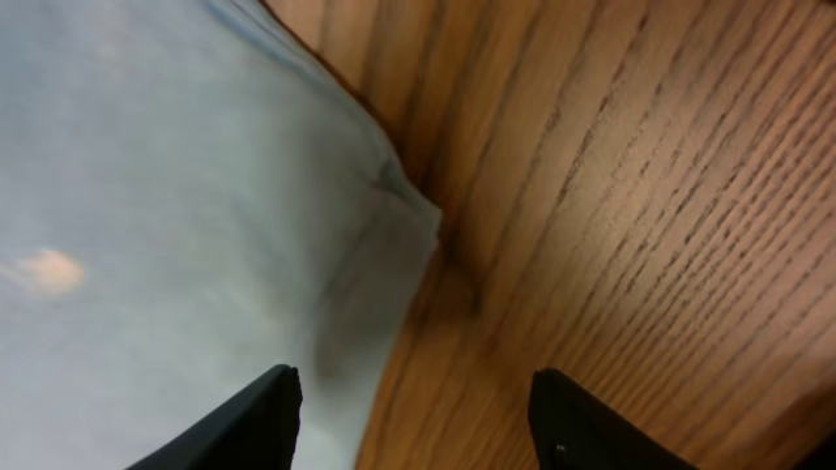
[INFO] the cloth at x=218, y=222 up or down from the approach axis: up
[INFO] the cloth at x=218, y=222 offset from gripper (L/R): left 2 in
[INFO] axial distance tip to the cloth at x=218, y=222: 1 in
